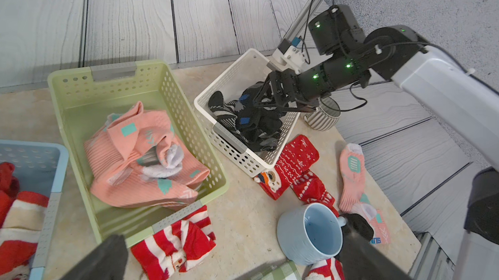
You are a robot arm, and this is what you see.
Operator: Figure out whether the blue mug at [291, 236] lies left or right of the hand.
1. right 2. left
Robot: 1. right
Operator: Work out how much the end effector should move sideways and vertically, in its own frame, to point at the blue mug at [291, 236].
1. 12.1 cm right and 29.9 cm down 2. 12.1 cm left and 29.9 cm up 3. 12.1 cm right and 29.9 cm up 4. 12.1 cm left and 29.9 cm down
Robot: 1. 12.1 cm right and 29.9 cm down
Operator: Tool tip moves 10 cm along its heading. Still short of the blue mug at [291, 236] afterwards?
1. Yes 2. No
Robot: 1. Yes
